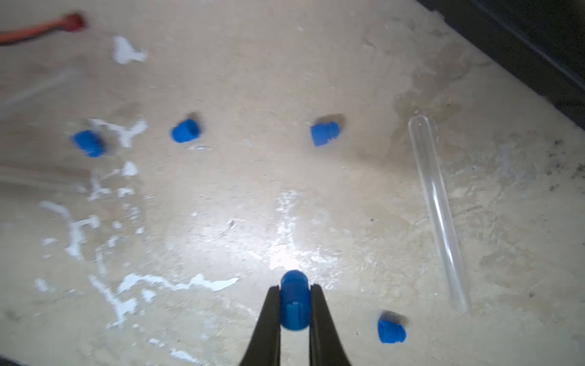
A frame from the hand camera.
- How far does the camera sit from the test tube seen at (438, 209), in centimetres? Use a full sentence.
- Relative to the camera, the test tube seen at (438, 209) sits at a depth of 16.6 centimetres.
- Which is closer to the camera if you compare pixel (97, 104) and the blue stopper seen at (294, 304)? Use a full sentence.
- Of the blue stopper seen at (294, 304) and pixel (97, 104), the one nearer the lens is the blue stopper seen at (294, 304).
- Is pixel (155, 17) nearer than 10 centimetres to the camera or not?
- no
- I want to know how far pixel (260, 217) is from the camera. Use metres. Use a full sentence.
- The camera is separated from pixel (260, 217) by 0.189 metres.
